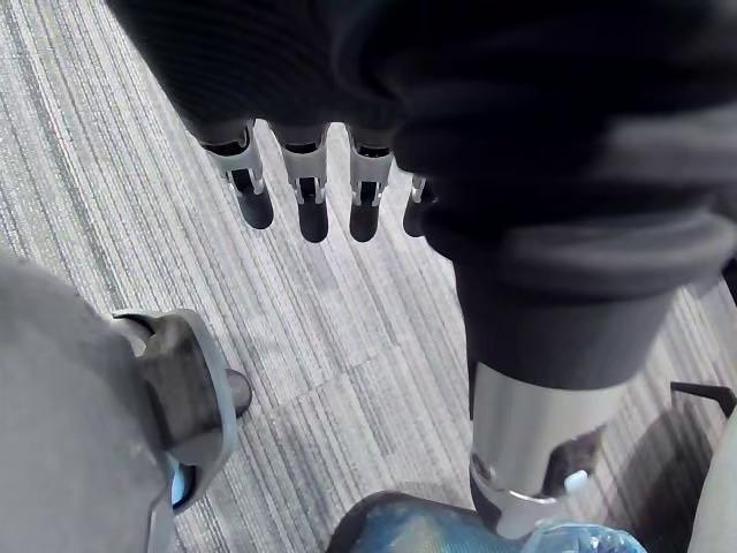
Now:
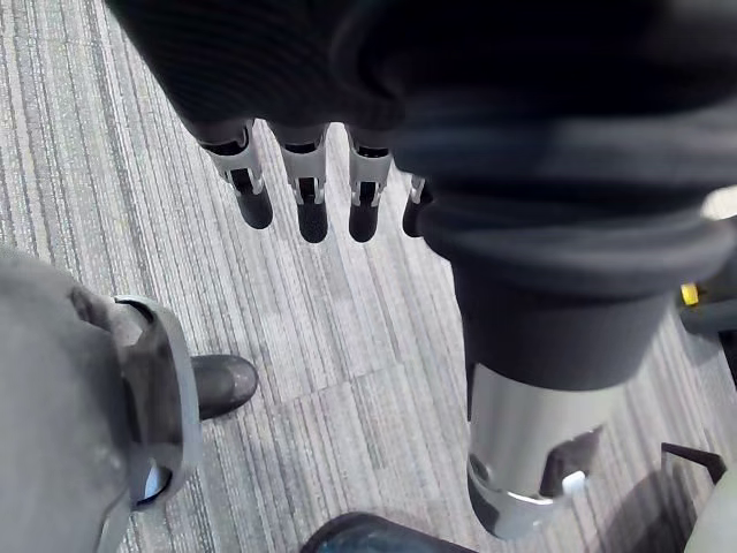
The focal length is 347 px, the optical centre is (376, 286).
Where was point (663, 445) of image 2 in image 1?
[672, 384]
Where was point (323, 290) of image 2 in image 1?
[306, 284]
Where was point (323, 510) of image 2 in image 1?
[336, 504]
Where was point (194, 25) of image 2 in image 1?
on the gripper
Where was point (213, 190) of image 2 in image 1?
[174, 195]
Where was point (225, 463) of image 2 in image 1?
[230, 475]
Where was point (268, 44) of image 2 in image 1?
on the gripper
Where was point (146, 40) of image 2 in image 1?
on the gripper
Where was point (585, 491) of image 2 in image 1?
hidden
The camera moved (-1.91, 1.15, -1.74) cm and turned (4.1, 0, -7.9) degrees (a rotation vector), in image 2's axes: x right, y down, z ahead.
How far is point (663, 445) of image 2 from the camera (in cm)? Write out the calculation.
In image 1: (672, 384)
Lens distortion: small
Corrected for the turn = (672, 384) rotated by (-4.1, 0, 7.9) degrees = (662, 453)
Parallax in y = 453 - 445 = 8 px, too small to triangulate
Depth ≈ 76.2 cm
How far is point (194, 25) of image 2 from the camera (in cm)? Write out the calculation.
In image 1: it moves with the camera, so can't triangulate
Depth ≈ 5.5 cm
